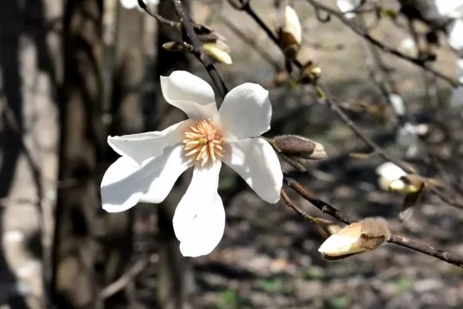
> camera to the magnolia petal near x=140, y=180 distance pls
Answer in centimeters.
52.3 cm.
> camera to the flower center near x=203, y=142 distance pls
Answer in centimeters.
53.5 cm.
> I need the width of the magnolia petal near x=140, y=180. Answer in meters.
0.023 m.
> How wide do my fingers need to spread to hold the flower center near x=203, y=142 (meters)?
0.020 m.
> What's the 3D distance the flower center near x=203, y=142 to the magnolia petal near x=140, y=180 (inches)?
1.5 in.
